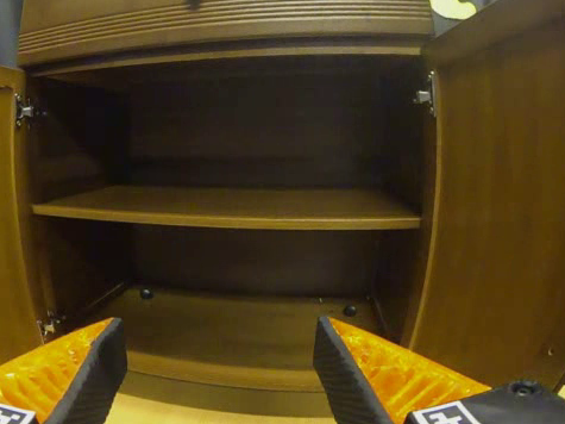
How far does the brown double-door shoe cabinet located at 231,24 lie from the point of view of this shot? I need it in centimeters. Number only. 38.7
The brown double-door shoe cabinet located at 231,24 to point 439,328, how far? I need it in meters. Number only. 0.456
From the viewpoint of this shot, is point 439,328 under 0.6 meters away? Yes
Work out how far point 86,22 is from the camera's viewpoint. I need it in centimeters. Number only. 39.3
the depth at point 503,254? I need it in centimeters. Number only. 27.0
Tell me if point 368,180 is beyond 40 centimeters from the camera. Yes
